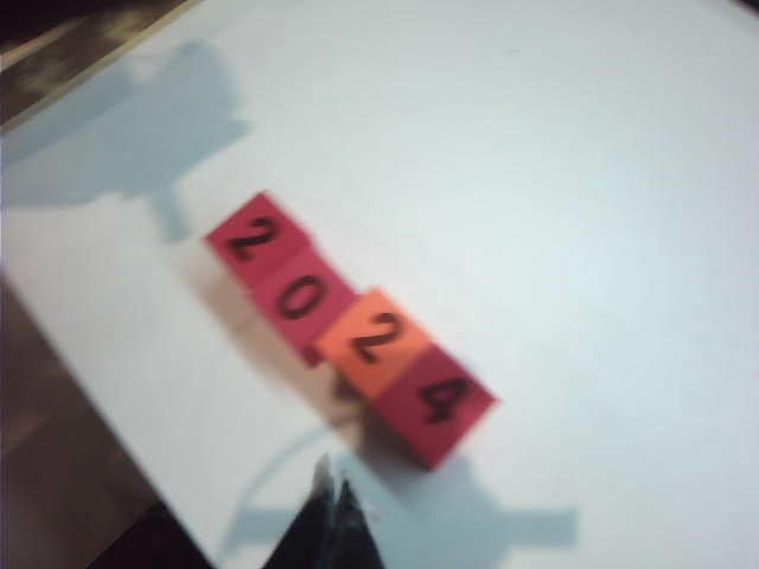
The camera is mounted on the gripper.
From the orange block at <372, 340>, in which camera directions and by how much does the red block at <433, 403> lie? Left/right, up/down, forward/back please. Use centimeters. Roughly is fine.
3 centimeters to the right, 3 centimeters down, 1 centimeter back

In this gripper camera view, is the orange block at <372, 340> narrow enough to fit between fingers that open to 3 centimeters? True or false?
False

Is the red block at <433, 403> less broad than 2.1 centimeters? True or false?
False

